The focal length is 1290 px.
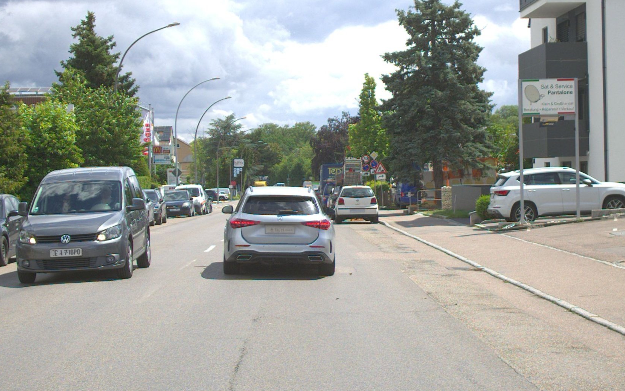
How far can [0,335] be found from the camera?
1287cm

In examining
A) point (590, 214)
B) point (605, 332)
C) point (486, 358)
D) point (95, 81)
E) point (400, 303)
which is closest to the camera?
point (486, 358)

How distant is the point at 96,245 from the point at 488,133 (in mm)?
45429

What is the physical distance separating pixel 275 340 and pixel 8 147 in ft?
93.8

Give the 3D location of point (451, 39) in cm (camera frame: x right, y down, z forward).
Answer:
(704, -789, 6576)

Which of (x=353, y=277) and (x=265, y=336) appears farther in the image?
(x=353, y=277)

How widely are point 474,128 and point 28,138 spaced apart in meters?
28.5

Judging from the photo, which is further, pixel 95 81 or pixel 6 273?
pixel 95 81

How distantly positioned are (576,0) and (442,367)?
38026mm

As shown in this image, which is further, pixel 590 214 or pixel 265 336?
pixel 590 214

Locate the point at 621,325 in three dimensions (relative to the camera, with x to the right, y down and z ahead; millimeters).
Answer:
(3275, 1372, 13723)

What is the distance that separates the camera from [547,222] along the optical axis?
36.4 metres

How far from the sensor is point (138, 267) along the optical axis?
20753mm

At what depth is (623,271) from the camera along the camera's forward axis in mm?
20449

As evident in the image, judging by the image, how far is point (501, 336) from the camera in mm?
12920

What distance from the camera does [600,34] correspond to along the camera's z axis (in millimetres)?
46656

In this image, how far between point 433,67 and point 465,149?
430cm

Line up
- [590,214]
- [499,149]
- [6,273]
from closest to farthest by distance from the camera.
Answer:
1. [6,273]
2. [590,214]
3. [499,149]

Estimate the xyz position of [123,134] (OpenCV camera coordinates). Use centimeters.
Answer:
(-952, -306, 6503)

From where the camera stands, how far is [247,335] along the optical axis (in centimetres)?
1296

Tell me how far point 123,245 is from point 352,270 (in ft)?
14.1

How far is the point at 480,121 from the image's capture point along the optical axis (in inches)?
2546

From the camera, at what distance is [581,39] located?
49721mm
